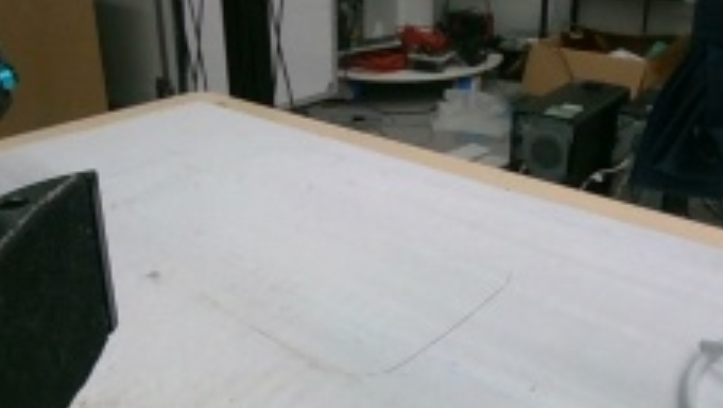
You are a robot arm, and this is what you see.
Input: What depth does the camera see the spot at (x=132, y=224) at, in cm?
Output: 47.9 cm
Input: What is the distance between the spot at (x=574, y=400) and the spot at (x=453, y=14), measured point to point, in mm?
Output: 3292 mm
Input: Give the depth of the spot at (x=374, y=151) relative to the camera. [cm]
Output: 60.4 cm
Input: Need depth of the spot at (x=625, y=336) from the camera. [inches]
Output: 13.8 in
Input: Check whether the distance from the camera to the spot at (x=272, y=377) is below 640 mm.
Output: yes
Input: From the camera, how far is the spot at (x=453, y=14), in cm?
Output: 341.2 cm
